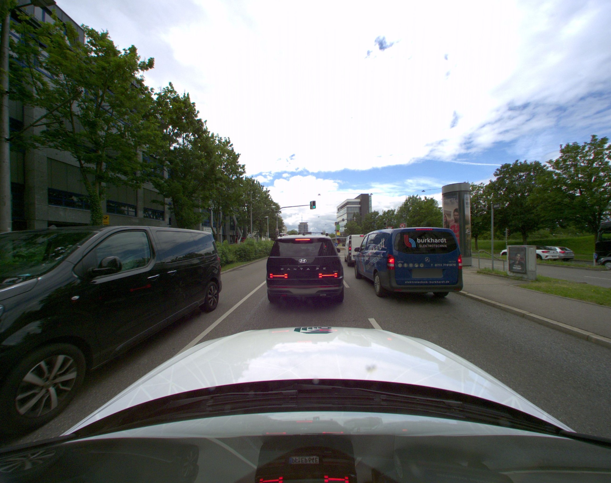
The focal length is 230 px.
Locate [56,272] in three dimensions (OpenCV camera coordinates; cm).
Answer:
(-311, 39, 281)

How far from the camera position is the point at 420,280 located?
17.9ft

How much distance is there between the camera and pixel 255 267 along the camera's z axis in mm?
14890

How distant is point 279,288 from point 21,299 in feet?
11.6

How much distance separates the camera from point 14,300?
6.93ft

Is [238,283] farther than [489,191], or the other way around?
[489,191]

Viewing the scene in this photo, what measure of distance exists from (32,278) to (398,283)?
5987 mm

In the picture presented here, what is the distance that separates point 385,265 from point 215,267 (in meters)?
4.18

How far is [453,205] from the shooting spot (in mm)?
13411

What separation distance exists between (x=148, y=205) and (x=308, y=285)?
2325cm

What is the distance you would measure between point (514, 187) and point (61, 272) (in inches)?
1701

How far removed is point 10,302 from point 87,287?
0.52 m

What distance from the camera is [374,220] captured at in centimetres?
6405

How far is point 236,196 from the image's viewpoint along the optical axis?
3059cm

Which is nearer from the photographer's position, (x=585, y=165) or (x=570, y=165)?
(x=585, y=165)

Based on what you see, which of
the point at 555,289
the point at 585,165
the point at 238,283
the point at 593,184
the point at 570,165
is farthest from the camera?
the point at 570,165

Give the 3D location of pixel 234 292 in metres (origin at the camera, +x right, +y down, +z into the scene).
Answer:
(-2.40, 1.63, 7.30)

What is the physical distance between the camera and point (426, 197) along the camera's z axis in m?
46.0

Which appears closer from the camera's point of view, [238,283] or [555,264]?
[238,283]

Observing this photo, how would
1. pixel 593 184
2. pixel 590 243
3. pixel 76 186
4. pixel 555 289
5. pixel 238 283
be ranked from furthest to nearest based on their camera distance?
pixel 590 243
pixel 593 184
pixel 76 186
pixel 238 283
pixel 555 289

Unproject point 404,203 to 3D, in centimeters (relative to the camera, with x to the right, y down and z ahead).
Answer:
(2580, -992, 6221)

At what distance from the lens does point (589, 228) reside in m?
22.6

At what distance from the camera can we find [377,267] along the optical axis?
20.7 feet
